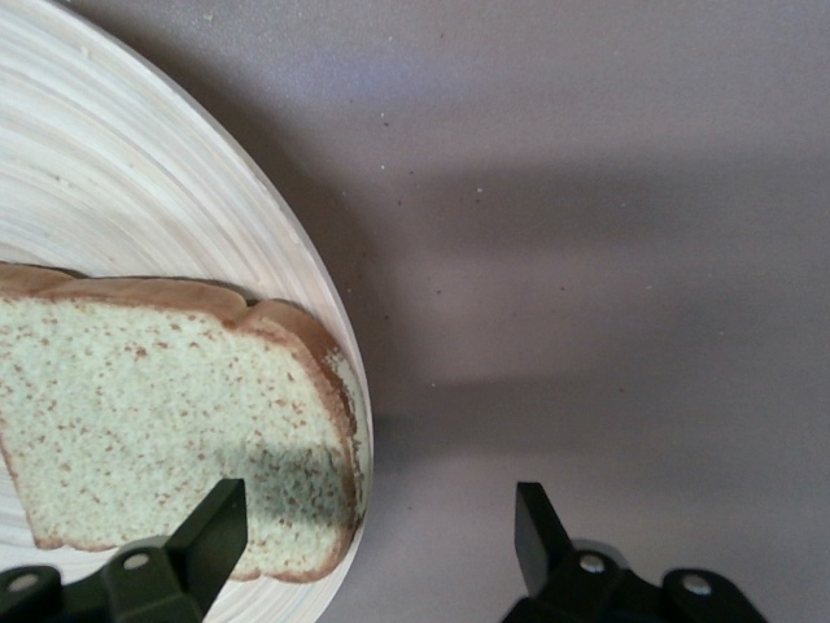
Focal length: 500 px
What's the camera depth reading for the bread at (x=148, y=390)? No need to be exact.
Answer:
around 16 cm
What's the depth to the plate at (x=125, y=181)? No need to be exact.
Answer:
around 15 cm
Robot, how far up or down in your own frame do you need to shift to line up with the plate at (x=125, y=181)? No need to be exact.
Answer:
up 10 cm
